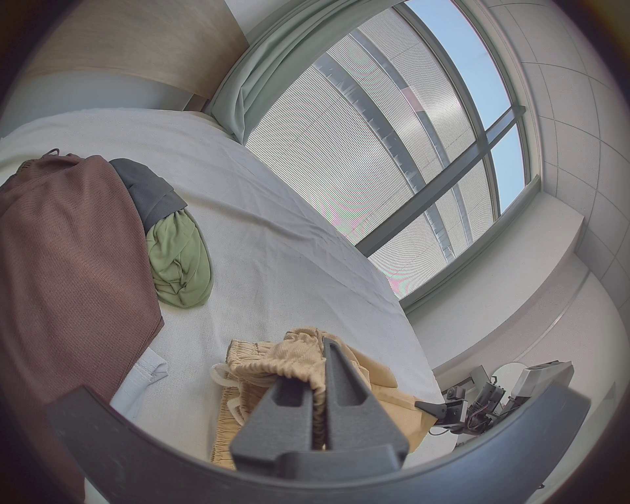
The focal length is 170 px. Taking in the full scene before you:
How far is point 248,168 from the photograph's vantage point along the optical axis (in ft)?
2.250

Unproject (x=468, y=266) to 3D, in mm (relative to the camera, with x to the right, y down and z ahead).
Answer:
(1797, 174, 1549)

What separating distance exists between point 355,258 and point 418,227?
0.794 metres

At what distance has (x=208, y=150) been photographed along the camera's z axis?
487 mm

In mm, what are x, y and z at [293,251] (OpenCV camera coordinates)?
(-64, -3, 506)

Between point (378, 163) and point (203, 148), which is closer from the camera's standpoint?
point (203, 148)

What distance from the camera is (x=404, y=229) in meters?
1.395

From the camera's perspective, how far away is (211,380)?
0.148 meters

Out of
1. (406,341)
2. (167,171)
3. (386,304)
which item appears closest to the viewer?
(167,171)

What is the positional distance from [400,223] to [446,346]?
143.3 centimetres

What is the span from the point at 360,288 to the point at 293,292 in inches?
18.66

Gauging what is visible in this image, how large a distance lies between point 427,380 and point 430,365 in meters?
1.186

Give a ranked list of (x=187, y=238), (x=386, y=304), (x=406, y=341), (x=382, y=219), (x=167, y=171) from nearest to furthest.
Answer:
(x=187, y=238)
(x=167, y=171)
(x=406, y=341)
(x=386, y=304)
(x=382, y=219)

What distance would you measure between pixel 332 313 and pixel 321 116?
111.8cm

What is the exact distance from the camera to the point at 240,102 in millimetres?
672

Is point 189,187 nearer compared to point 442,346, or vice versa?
point 189,187

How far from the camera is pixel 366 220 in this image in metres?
1.422

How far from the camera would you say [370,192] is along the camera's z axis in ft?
4.162

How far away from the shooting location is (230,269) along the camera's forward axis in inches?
11.14

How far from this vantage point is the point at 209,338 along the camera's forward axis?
18.0cm

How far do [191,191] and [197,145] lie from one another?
31.6cm

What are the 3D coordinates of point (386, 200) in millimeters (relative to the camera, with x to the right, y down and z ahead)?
(601, -433, 1334)

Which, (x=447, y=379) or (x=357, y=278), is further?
(x=447, y=379)
